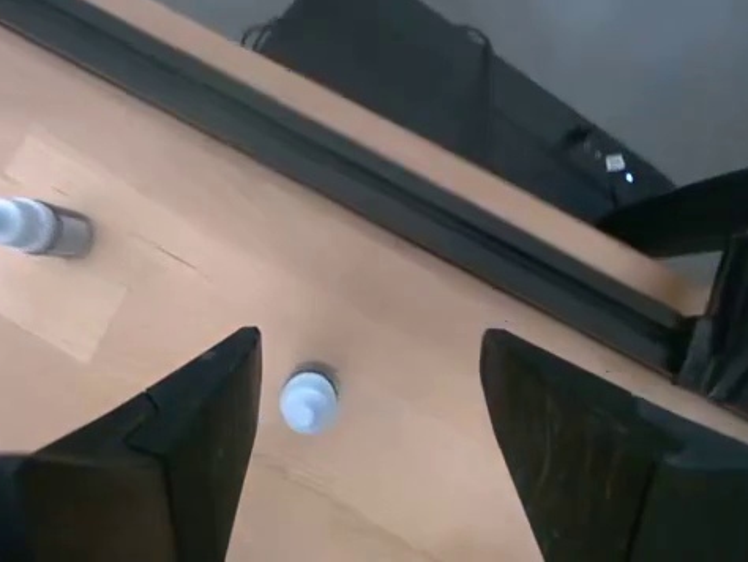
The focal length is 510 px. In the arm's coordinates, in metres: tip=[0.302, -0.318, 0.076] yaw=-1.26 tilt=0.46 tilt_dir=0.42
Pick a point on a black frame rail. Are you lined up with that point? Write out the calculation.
Black frame rail: pixel (684, 346)
Where the gripper would land: (367, 349)
Offset right in the picture ≈ 0.109 m
Offset up in the picture ≈ 0.002 m
Picture right, in the arm's axes = (cos(yaw), sin(yaw)) = (cos(-1.26), sin(-1.26)) = (0.306, -0.952)
Picture up, in the arm's axes = (-sin(yaw), cos(yaw)) = (0.952, 0.306)
Move = offset right · picture right + offset up · picture up = 0.109 · (0.306, -0.952) + 0.002 · (0.952, 0.306) = (0.035, -0.103) m
New position = tip + move = (0.302, -0.318) + (0.035, -0.103) = (0.337, -0.421) m
Length of the move = √(0.035² + (-0.103)²) = 0.109 m
Lined up (within 0.02 m)? 0.109 ≥ 0.02, so no
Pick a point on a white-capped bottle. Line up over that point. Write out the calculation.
White-capped bottle: pixel (35, 228)
Where the gripper would land: (367, 349)
Offset right in the picture ≈ -0.106 m
Offset up in the picture ≈ 0.038 m
Picture right, in the arm's axes = (cos(yaw), sin(yaw)) = (cos(-1.26), sin(-1.26)) = (0.306, -0.952)
Picture up, in the arm's axes = (-sin(yaw), cos(yaw)) = (0.952, 0.306)
Move = offset right · picture right + offset up · picture up = -0.106 · (0.306, -0.952) + 0.038 · (0.952, 0.306) = (0.004, 0.113) m
New position = tip + move = (0.302, -0.318) + (0.004, 0.113) = (0.306, -0.205) m
Length of the move = √(0.004² + 0.113²) = 0.113 m
Lined up before the move (within 0.02 m)? 0.113 ≥ 0.02, so no
